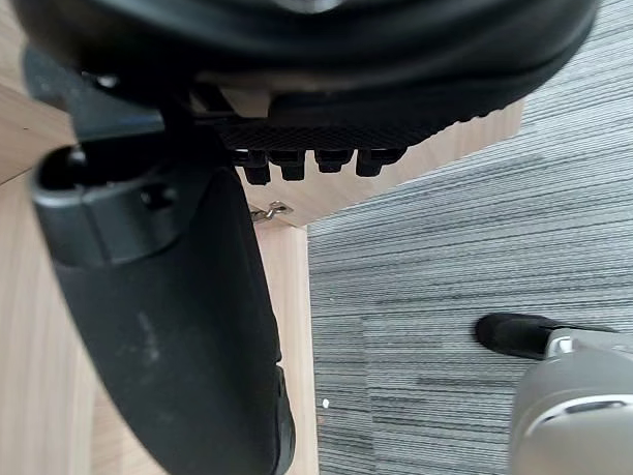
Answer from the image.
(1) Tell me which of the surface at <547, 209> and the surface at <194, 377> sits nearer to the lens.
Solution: surface at <194, 377>
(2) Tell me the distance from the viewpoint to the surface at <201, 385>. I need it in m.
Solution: 0.061
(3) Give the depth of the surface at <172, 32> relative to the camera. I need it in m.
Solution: 0.042
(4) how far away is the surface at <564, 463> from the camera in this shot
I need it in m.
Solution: 0.146
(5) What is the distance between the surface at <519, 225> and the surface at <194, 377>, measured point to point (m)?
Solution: 0.616
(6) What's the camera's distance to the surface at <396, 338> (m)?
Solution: 0.601
